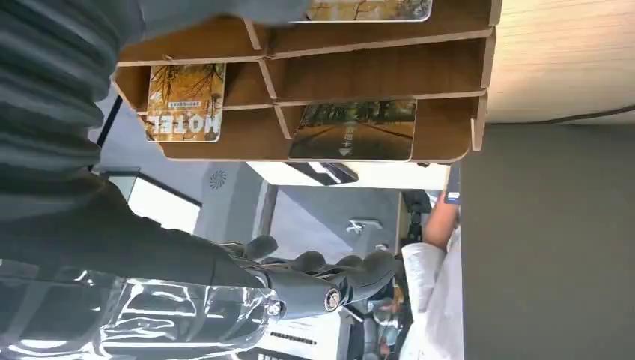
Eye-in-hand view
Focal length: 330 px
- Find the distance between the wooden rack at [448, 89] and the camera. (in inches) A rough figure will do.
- About 5 inches.
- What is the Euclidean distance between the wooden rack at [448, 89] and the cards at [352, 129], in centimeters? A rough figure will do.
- About 4 centimeters.
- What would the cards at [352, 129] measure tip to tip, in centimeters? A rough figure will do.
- About 5 centimeters.
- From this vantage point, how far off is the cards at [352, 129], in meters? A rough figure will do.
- About 0.14 meters.
